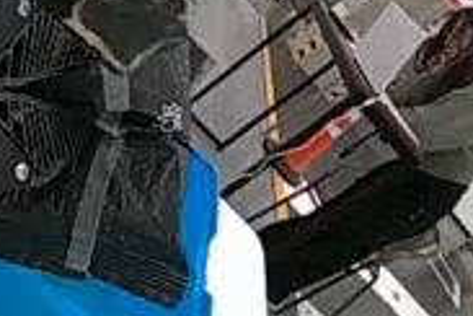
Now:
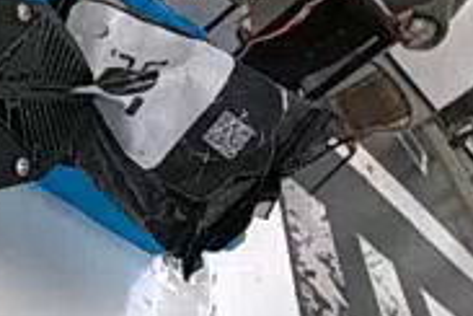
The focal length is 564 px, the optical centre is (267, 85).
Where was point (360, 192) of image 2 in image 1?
out of view
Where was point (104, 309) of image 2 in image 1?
out of view
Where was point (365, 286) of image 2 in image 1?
out of view
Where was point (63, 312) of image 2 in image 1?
out of view
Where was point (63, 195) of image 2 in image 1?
out of view
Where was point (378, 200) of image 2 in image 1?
out of view
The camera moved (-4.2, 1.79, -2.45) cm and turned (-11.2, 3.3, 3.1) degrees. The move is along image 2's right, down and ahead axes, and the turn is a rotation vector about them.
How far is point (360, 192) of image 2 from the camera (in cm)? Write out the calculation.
Same point in image 1: out of view, so can't triangulate
Depth ≈ 380.3 cm
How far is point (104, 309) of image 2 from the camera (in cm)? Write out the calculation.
Same point in image 1: out of view, so can't triangulate
Depth ≈ 39.9 cm
